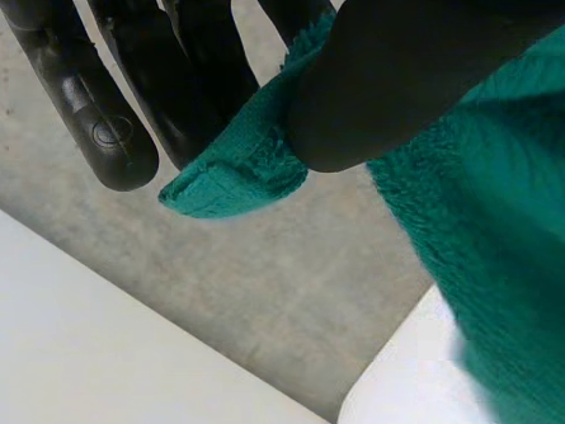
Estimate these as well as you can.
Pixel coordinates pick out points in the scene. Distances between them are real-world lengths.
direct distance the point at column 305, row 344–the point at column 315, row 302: 6.0cm
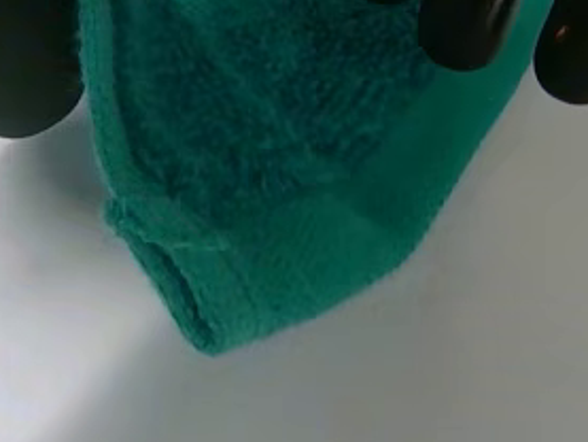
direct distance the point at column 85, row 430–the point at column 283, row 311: 2.9cm
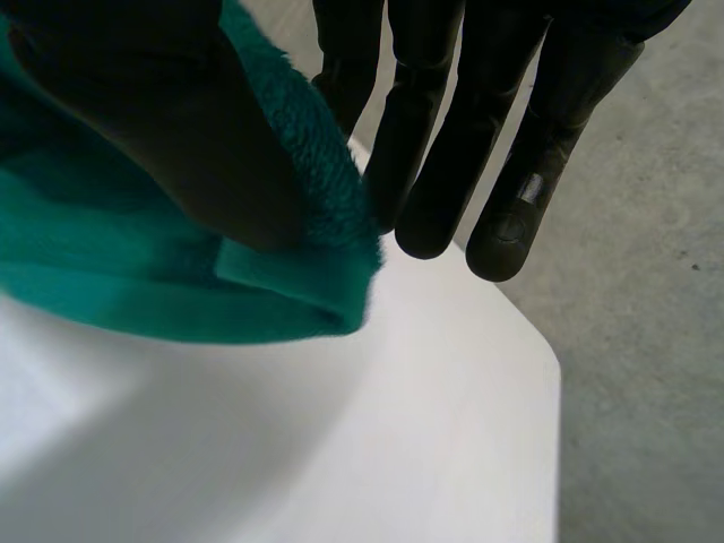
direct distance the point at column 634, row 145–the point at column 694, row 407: 37.7cm
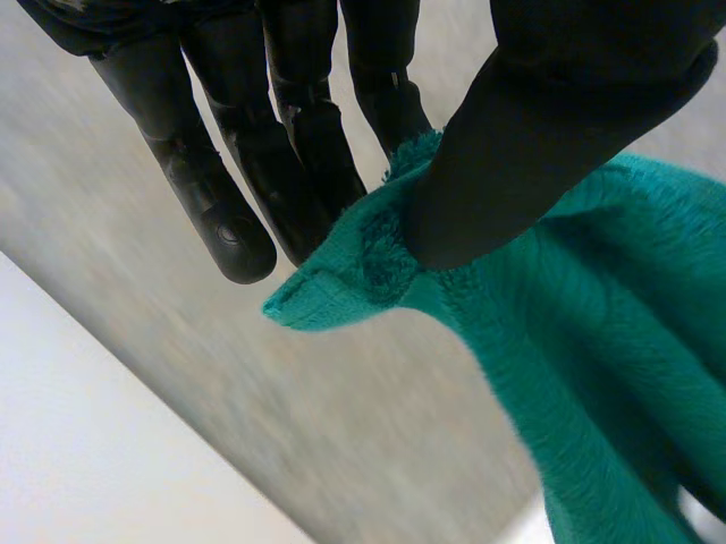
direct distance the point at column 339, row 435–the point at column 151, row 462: 24.9cm
